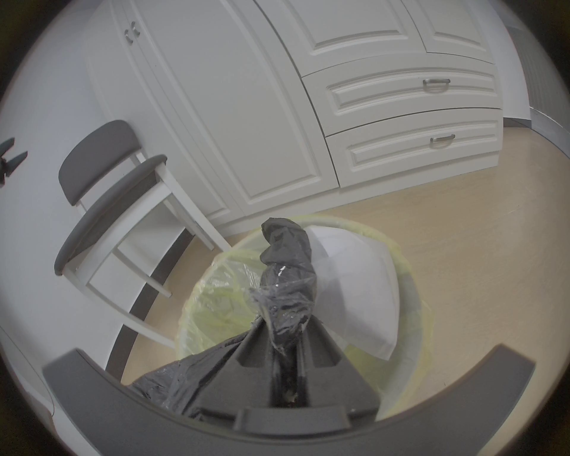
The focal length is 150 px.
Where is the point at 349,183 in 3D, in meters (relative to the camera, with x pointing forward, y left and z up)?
(0.499, -0.224, 0.154)

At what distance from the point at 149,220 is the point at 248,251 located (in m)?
0.93

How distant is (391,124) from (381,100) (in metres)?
0.08

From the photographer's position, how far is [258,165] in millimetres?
502

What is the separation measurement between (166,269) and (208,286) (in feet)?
2.83

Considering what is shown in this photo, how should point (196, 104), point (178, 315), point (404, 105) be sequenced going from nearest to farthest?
point (404, 105) < point (196, 104) < point (178, 315)

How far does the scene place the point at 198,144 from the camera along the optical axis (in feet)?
1.51

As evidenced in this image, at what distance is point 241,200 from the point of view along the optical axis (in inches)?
23.91

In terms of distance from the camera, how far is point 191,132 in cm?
43.3

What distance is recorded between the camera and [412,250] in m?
0.32

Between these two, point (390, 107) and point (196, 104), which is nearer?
point (390, 107)

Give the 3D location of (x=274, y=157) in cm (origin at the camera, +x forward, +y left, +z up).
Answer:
(47.7, 3.4, 23.0)

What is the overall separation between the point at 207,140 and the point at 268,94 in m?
0.26

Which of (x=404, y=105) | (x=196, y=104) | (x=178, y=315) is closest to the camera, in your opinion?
(x=404, y=105)

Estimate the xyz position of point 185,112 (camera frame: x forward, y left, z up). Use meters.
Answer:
(0.383, 0.331, 0.386)

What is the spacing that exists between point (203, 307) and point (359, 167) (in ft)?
1.77

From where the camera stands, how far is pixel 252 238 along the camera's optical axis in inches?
8.24

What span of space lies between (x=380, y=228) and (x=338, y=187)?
20.2cm

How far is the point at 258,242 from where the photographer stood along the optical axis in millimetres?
204

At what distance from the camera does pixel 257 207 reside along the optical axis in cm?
62.4

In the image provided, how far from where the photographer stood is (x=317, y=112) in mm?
367

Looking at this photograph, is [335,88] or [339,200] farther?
[339,200]

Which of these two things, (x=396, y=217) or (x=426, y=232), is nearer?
(x=426, y=232)
